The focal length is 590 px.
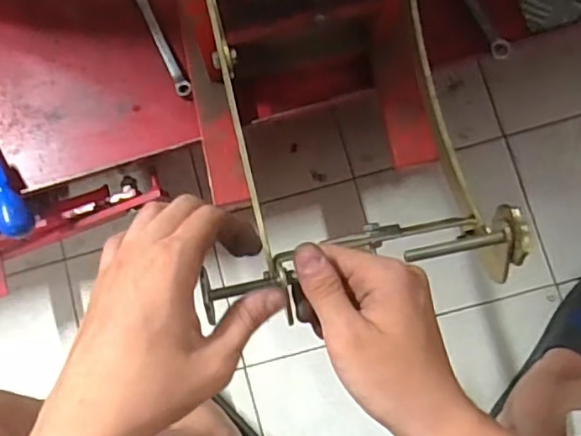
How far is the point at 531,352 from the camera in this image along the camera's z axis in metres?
0.723

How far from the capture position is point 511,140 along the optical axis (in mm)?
777

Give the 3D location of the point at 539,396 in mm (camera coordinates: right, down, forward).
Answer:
(261, 189, 630)

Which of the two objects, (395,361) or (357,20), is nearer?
(395,361)

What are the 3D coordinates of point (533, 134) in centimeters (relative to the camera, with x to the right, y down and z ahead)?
(30.3, -10.2, 77.6)

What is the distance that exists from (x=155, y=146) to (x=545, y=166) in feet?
1.593

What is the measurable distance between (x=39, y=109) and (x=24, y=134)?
31 millimetres

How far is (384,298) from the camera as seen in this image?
1.003 feet

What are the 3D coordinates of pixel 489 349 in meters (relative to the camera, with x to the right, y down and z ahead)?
(0.245, 0.163, 0.738)

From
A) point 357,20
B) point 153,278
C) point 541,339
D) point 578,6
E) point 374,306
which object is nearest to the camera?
point 153,278

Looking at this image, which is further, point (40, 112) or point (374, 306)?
point (40, 112)

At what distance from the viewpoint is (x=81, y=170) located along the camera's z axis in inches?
23.58

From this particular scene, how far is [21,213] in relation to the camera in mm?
567

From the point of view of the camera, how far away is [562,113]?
77.9 centimetres

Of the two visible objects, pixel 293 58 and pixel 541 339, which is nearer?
pixel 293 58

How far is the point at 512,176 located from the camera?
2.533 feet

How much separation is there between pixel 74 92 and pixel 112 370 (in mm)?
442

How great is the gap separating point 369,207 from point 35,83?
0.420 meters

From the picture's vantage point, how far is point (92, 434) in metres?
0.240

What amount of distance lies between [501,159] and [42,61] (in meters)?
0.563

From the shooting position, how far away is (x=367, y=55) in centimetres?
57.9

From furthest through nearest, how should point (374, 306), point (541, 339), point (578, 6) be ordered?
point (541, 339) → point (578, 6) → point (374, 306)

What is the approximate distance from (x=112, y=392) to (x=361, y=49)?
430 millimetres
